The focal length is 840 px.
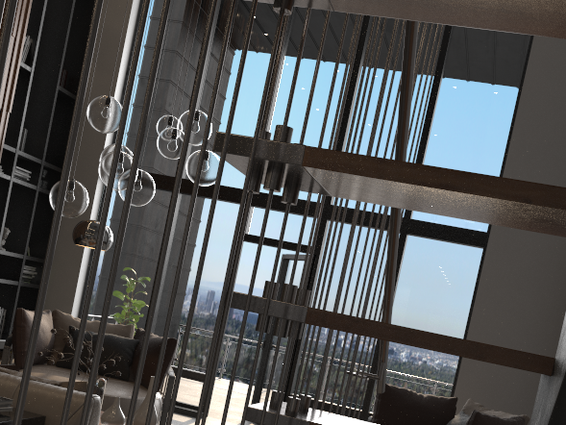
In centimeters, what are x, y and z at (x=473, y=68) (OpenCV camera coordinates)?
(195, -144, 900)

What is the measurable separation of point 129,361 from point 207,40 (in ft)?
22.3

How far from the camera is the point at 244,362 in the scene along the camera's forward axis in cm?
1377

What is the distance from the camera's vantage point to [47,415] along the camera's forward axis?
3.33 metres

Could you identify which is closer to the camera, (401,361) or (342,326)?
(342,326)

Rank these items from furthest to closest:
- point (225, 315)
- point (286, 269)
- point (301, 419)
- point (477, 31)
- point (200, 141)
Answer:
point (286, 269) → point (477, 31) → point (200, 141) → point (301, 419) → point (225, 315)

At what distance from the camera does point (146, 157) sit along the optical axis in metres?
9.71

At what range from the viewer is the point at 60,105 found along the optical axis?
31.9ft

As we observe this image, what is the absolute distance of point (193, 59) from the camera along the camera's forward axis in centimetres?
976

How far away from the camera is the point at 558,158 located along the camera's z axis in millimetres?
8381

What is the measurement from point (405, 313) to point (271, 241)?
162 cm

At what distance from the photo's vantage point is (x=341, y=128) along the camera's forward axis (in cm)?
912

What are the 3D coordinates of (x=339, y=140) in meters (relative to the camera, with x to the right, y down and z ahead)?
(0.60, -0.73, 9.10)

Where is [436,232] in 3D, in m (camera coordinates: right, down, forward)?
(1.57, 0.21, 8.70)

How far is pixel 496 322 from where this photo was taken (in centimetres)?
825

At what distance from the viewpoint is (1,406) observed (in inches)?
125

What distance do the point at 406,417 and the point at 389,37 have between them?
4.15m

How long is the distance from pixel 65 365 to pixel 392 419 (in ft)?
9.63

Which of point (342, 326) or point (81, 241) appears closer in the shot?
point (342, 326)

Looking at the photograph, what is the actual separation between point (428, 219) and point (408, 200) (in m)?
7.63

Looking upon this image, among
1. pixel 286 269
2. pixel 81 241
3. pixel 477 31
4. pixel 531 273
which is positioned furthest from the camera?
pixel 286 269

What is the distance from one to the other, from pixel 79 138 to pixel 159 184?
1035mm

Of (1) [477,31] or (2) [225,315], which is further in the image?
(1) [477,31]
